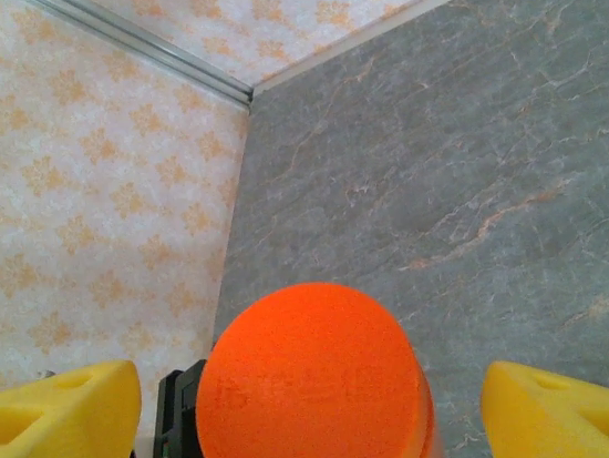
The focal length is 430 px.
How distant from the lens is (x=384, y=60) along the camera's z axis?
1.820 feet

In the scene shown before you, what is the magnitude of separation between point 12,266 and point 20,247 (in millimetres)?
27

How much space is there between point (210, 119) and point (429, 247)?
21.00 inches

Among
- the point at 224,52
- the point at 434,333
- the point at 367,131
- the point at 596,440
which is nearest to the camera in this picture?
the point at 596,440

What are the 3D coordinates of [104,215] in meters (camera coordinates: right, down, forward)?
(-0.313, -0.021, 0.680)

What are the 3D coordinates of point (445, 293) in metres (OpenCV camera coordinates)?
(0.136, 0.062, 0.414)

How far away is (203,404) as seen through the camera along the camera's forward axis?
0.313ft

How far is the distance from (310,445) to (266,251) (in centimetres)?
56.9

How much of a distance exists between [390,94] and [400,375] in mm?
493

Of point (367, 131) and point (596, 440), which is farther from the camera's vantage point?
point (367, 131)

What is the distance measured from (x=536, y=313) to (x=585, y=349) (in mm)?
42

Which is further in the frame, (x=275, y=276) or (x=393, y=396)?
(x=275, y=276)

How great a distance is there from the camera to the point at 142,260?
2.344 feet

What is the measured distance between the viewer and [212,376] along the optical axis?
0.324 ft

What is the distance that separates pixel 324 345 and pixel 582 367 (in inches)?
12.20

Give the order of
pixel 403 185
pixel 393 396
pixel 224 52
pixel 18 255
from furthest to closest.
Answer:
1. pixel 224 52
2. pixel 18 255
3. pixel 403 185
4. pixel 393 396

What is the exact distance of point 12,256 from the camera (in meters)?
0.596

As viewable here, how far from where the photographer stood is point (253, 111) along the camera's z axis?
78.8 centimetres

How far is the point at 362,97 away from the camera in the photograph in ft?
1.867

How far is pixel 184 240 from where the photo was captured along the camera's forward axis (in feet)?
2.511

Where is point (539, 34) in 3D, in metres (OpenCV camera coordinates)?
(0.224, -0.184, 0.401)

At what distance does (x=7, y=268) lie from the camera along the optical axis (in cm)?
59.2
